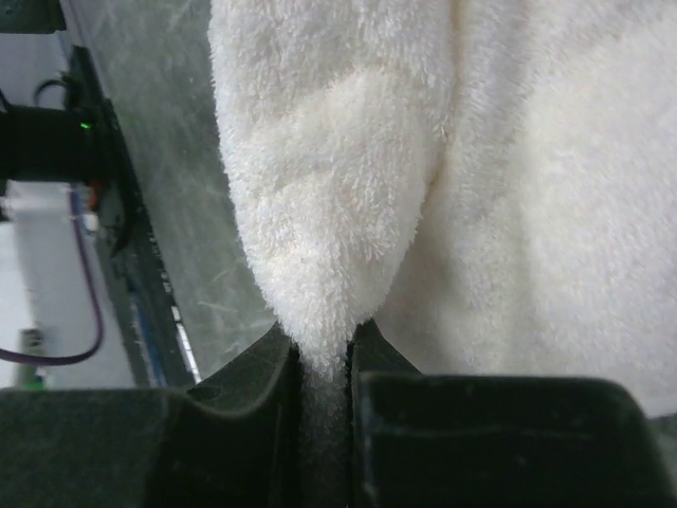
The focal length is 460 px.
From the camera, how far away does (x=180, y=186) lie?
1.011 feet

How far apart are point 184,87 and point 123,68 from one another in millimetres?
119

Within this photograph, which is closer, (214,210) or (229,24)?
(229,24)

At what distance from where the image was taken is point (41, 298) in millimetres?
718

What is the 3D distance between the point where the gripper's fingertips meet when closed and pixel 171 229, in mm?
213

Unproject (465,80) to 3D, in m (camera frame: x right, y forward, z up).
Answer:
(0.032, 0.114, 0.043)

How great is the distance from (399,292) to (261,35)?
81 mm

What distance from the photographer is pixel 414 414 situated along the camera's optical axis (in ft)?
0.107

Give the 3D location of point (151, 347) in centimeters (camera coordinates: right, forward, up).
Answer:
(-14.6, 36.4, -7.3)

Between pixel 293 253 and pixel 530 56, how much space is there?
7.3 cm

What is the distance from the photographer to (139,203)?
0.365 m

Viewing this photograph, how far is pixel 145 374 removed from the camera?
1.222ft

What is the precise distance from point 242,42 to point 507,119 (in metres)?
0.067

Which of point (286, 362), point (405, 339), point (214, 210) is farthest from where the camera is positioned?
point (214, 210)

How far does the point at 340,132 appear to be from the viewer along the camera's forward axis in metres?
0.110

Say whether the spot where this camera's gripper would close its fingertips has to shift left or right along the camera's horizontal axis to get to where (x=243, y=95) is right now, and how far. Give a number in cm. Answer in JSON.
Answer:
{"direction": "left", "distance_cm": 2.2}

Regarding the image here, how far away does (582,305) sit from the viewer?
0.324 ft

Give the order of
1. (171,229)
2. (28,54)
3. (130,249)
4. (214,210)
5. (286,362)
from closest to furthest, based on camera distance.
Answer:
(286,362) → (214,210) → (171,229) → (130,249) → (28,54)

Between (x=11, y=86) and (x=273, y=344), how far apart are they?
0.709m

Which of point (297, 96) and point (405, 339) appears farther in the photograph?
point (405, 339)

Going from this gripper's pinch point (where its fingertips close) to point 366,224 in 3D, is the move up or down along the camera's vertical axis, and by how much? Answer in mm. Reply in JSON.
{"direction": "up", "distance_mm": 25}

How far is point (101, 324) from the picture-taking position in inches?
17.63

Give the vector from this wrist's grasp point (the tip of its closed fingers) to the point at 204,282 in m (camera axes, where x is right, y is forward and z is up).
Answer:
(-0.083, 0.144, 0.000)

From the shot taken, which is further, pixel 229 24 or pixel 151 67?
pixel 151 67

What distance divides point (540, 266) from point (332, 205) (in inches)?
2.01

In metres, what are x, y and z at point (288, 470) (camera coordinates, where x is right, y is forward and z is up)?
(-0.009, 0.087, -0.041)

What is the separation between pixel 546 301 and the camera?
10.6cm
